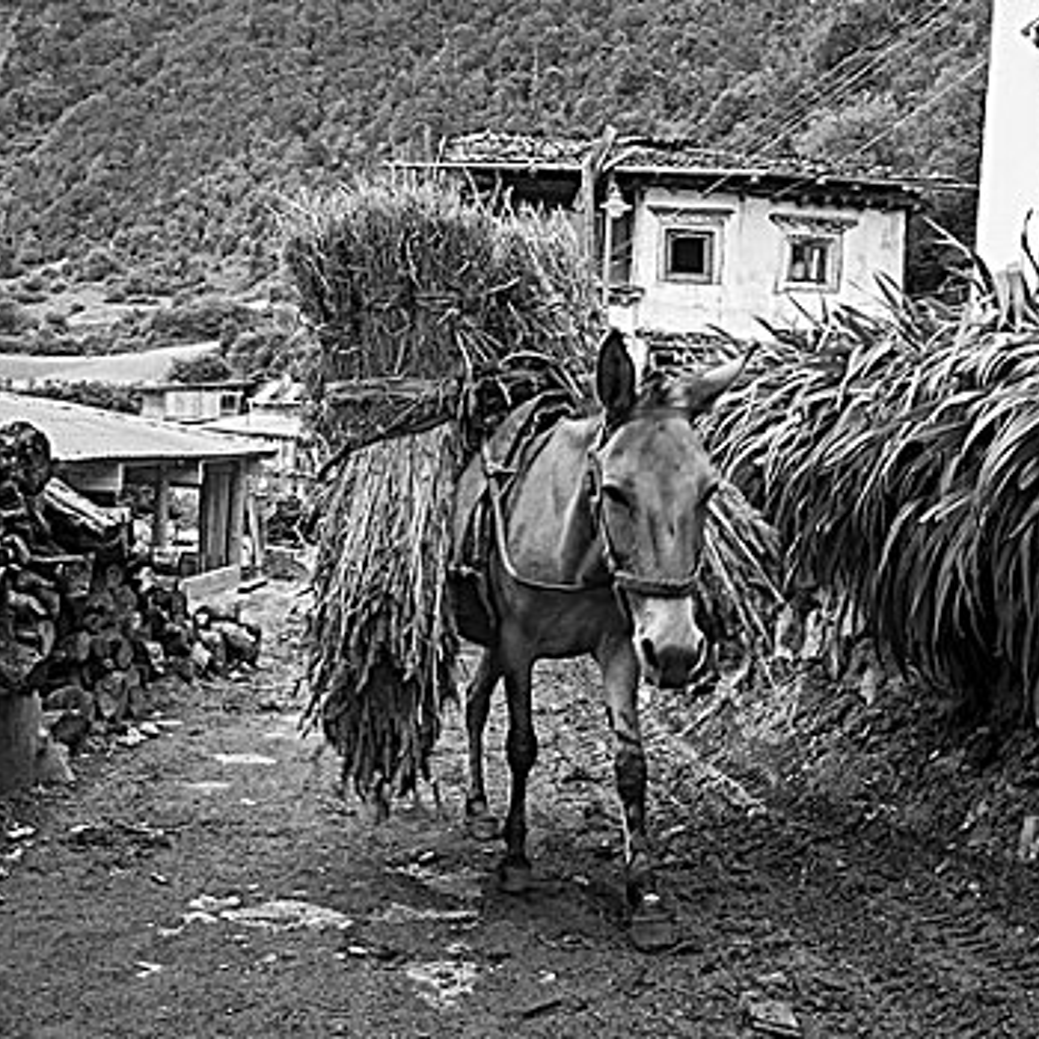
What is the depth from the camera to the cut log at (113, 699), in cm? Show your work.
Edges: (112, 671), (112, 721)
Real size across the view ≈ 25.4 cm
Size in the image = 721 − 671 = 50 px
Focal length ≈ 1600 px
Depth = focal length × real size ÷ size in the image = 1600 × 25.4 ÷ 50 = 812.8 cm
